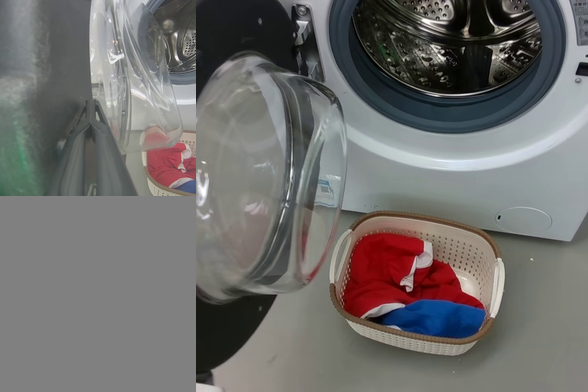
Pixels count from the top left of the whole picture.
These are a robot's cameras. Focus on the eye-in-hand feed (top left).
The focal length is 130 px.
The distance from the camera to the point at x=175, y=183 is 38.4 cm.
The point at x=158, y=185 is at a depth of 37.6 cm.
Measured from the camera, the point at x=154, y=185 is 38.7 cm away.
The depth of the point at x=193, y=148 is 52.9 cm.
